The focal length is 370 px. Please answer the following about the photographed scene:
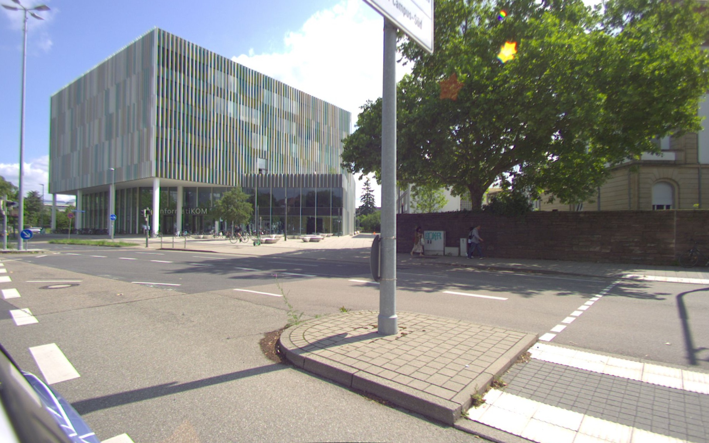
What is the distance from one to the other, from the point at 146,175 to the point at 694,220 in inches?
2185

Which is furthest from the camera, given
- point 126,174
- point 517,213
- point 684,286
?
point 126,174

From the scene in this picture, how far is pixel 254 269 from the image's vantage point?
13.5 meters

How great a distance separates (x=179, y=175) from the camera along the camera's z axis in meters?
52.6

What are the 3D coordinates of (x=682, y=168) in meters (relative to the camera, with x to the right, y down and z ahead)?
(23.36, -3.53, 25.82)

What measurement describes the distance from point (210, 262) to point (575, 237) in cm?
1700

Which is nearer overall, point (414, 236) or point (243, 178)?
point (414, 236)

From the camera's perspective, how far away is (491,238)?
19.3 meters

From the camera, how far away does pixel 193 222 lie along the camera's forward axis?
61990mm

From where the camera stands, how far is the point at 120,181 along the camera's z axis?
55.8 meters

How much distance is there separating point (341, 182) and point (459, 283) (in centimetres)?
5117

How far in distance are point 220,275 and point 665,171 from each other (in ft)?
99.7

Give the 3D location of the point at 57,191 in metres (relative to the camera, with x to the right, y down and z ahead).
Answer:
(-57.38, -5.61, 72.61)

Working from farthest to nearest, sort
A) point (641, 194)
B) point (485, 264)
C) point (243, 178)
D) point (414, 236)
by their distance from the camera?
point (243, 178) → point (641, 194) → point (414, 236) → point (485, 264)

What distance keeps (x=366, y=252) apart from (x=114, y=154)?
170ft

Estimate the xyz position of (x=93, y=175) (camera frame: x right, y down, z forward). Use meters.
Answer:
(-42.92, -7.29, 61.90)

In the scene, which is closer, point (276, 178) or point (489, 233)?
point (489, 233)

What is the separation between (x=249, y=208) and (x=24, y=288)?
3329 cm

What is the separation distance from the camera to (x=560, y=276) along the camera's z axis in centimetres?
1289

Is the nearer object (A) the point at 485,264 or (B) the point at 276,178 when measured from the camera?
(A) the point at 485,264

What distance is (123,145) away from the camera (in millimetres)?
55154

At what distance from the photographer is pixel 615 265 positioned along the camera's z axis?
50.0 feet

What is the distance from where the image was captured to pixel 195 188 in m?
61.4
